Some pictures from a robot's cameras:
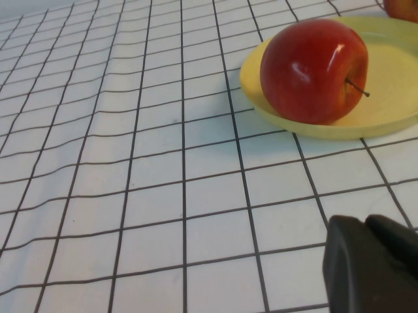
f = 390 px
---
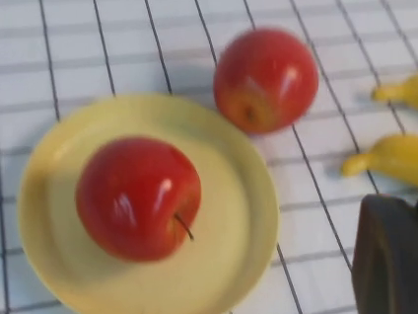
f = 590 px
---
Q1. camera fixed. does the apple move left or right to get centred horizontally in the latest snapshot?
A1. right

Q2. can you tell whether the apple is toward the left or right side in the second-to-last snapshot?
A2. right

